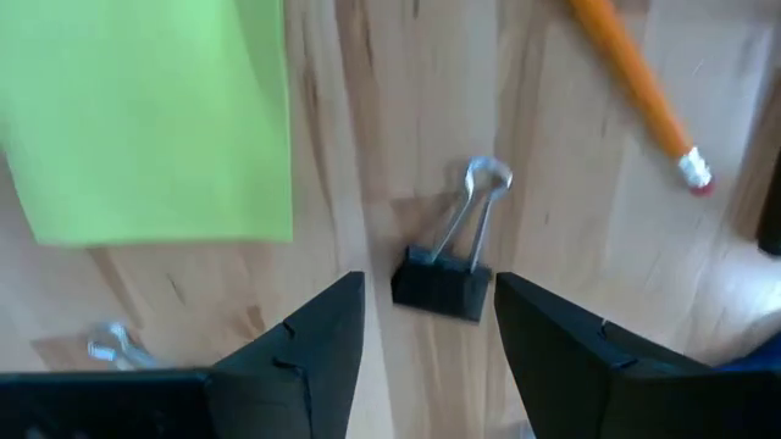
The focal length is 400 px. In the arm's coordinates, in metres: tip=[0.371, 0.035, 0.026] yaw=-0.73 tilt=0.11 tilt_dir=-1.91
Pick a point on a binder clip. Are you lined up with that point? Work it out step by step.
Binder clip: pixel (441, 281)
Going straight down, the gripper lands at: (425, 233)
Gap right in the picture ≈ 0.005 m
Gap up in the picture ≈ -0.017 m
Picture right, in the arm's axes = (cos(yaw), sin(yaw)) = (cos(-0.73), sin(-0.73)) = (0.745, -0.667)
Picture up, in the arm's axes = (-sin(yaw), cos(yaw)) = (0.667, 0.745)
Move = gap right × picture right + gap up × picture up = 0.005 × (0.745, -0.667) + (-0.017) × (0.667, 0.745) = (-0.008, -0.016) m
Target = tip + move = (0.371, 0.035) + (-0.008, -0.016) = (0.363, 0.019) m
Distance to move = √((-0.008)² + (-0.016)²) = 0.018 m
Lined up (within 0.02 m)? 0.018 < 0.02, so yes
